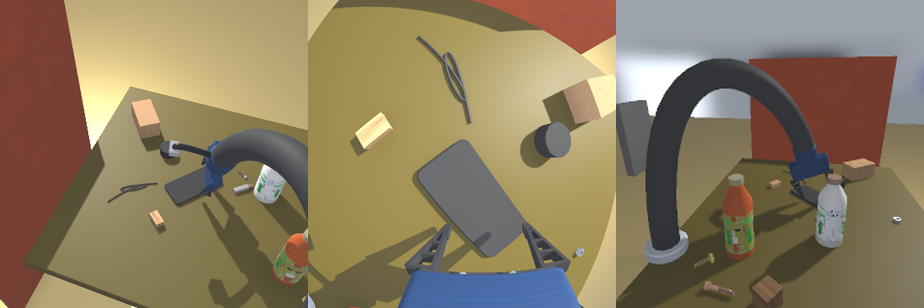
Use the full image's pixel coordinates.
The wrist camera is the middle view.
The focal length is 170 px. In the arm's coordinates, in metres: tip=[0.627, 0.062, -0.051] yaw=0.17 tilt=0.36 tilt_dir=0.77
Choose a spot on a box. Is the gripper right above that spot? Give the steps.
Box: at (593, 98)
Going straight down, the gripper lands at: (481, 220)
Gap right in the picture ≈ 0.152 m
Gap up in the picture ≈ 0.153 m
Picture right, in the arm's axes = (cos(yaw), sin(yaw)) = (cos(0.17), sin(0.17)) = (0.986, 0.169)
Picture up, in the arm's axes = (-sin(yaw), cos(yaw)) = (-0.169, 0.986)
Move = gap right × picture right + gap up × picture up = 0.152 × (0.986, 0.169) + 0.153 × (-0.169, 0.986) = (0.124, 0.177) m
Target = tip + move = (0.627, 0.062) + (0.124, 0.177) = (0.751, 0.239) m
Length of the move = √(0.124² + 0.177²) = 0.216 m
Lined up (within 0.02 m)? 0.216 ≥ 0.02, so no
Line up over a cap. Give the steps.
Cap: at (552, 140)
Going straight down, the gripper lands at: (481, 220)
Gap right in the picture ≈ 0.089 m
Gap up in the picture ≈ 0.093 m
Picture right, in the arm's axes = (cos(yaw), sin(yaw)) = (cos(0.17), sin(0.17)) = (0.986, 0.169)
Picture up, in the arm's axes = (-sin(yaw), cos(yaw)) = (-0.169, 0.986)
Move = gap right × picture right + gap up × picture up = 0.089 × (0.986, 0.169) + 0.093 × (-0.169, 0.986) = (0.072, 0.107) m
Target = tip + move = (0.627, 0.062) + (0.072, 0.107) = (0.699, 0.169) m
Length of the move = √(0.072² + 0.107²) = 0.129 m
Lined up before the move (within 0.02 m)? 0.129 ≥ 0.02, so no
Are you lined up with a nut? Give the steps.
Nut: at (579, 251)
Going straight down, the gripper lands at: (481, 220)
Gap right in the picture ≈ 0.188 m
Gap up in the picture ≈ -0.107 m
Picture right, in the arm's axes = (cos(yaw), sin(yaw)) = (cos(0.17), sin(0.17)) = (0.986, 0.169)
Picture up, in the arm's axes = (-sin(yaw), cos(yaw)) = (-0.169, 0.986)
Move = gap right × picture right + gap up × picture up = 0.188 × (0.986, 0.169) + (-0.107) × (-0.169, 0.986) = (0.203, -0.074) m
Target = tip + move = (0.627, 0.062) + (0.203, -0.074) = (0.830, -0.012) m
Length of the move = √(0.203² + (-0.074)²) = 0.216 m
Lined up (within 0.02 m)? 0.216 ≥ 0.02, so no
